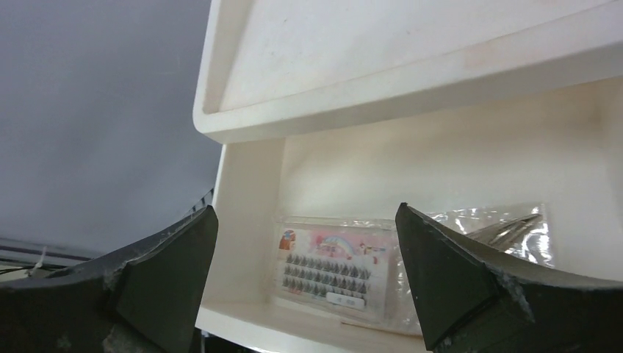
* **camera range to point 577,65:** 11.2 cm
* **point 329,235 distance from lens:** 24.3 cm
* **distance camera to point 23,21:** 34.7 cm
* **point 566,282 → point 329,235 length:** 18.7 cm
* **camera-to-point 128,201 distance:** 58.8 cm
